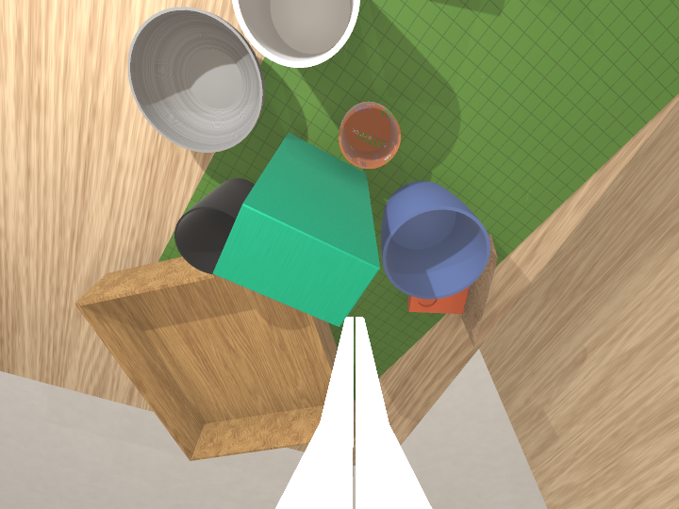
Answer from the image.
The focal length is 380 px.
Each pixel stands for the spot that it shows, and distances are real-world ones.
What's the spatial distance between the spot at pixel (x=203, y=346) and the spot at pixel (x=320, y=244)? 0.34 m
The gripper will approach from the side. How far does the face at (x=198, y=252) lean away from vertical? 3 degrees
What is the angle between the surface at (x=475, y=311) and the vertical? 0 degrees
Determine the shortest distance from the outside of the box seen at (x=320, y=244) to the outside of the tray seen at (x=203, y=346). 0.04 m
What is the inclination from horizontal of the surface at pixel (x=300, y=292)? 0 degrees
